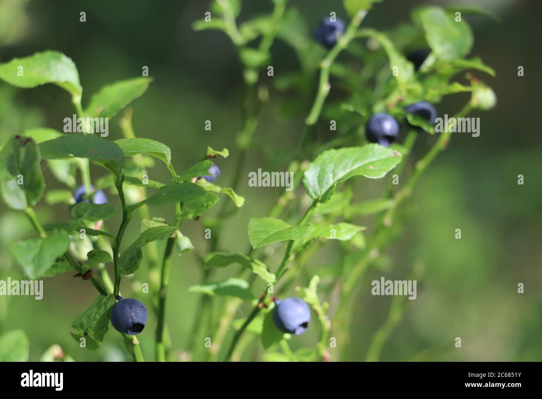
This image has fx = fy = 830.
The camera depth at the green leaf near (347, 167) is 0.166m.
In this photo, of the spot at (273, 327) and the spot at (18, 153), the one closer to the camera is the spot at (18, 153).
Looking through the camera, the blueberry near (292, 315) is about 0.168m away.
Along the camera's viewing axis, the berry with calyx near (128, 316) is 0.150m out.
